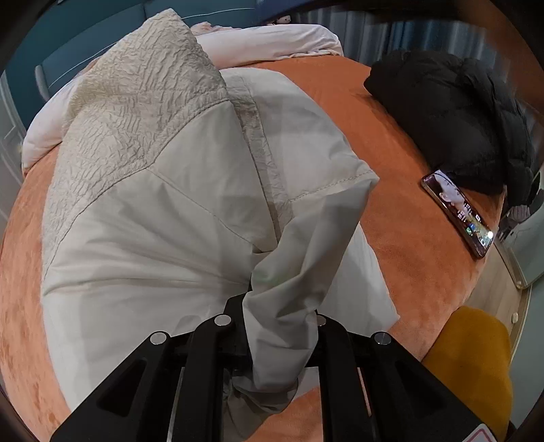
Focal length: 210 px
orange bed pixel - (401, 211)
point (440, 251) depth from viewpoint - 20.6 cm
